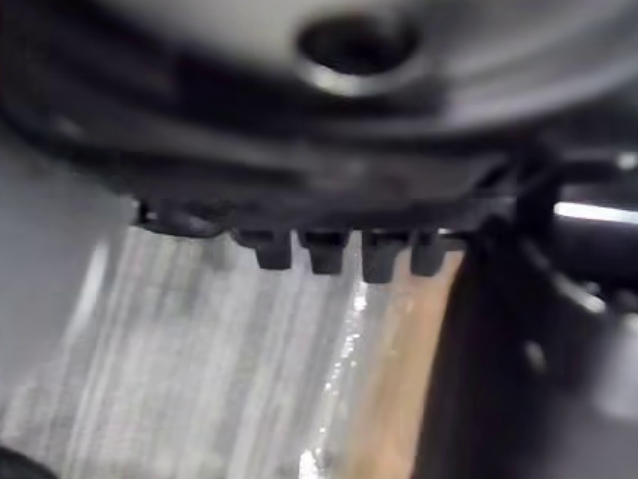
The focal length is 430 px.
Q: How much farther into the scene does the point at (118,412) lie than the point at (279,18), in cm? Roughly is fine. Say it as you would aloud.
A: Sixty centimetres.
Q: Please identify which of the point at (216,165) and the point at (394,300) is nearest the camera.
A: The point at (216,165).
Q: Give me the range from the camera to the point at (264,361). (in cm) Roughly is fine. Say it as you would aloud.
A: Seventy-one centimetres.
Q: camera to the point at (162,422) distance pls
(in cm) Roughly is fine. Say it as you would aloud.
A: Sixty-seven centimetres.
Q: How far does the camera sit from the point at (206,355), in cm? Roughly is fine. Say it as you would aloud.
A: Sixty-eight centimetres.
Q: Could you tell me how far apart the point at (162,422) and the point at (206,355) really are, in cm? Roughly is fine. Say it as you would aloud.
A: Twelve centimetres.
Q: Please estimate how far the point at (279,18) lies from the point at (118,412). (in cm) Roughly is fine. Say it as you would aloud.
A: Seventy-two centimetres.
